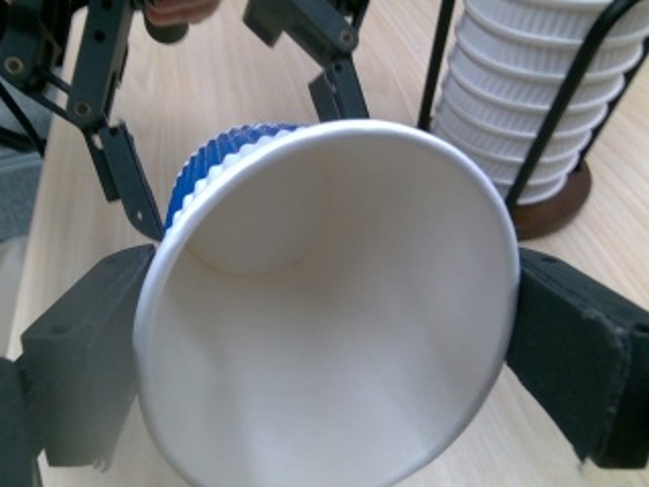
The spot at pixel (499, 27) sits 0.189 m from the camera.
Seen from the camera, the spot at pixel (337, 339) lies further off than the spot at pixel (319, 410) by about 0.024 m.
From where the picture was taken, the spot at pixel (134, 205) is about 0.137 m away.
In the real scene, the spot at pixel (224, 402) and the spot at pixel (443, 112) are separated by 0.201 m, point to point.
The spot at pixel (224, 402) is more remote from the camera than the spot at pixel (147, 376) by 0.025 m.
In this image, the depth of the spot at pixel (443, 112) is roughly 0.243 m.
